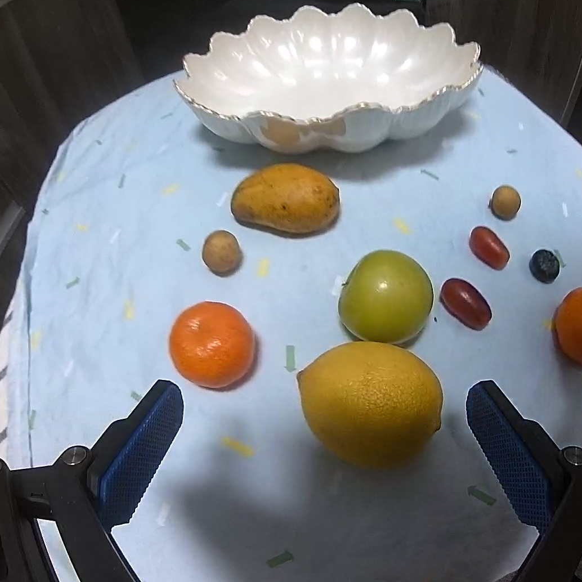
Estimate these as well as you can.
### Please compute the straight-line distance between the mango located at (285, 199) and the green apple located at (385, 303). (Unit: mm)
96 millimeters

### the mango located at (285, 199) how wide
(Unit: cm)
4.8 centimeters

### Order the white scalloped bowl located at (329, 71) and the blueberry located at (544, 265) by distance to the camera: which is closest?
the blueberry

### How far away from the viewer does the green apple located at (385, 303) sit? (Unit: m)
0.156 meters

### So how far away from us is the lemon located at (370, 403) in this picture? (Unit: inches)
4.9 inches

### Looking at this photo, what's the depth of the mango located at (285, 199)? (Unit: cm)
20.9 centimeters

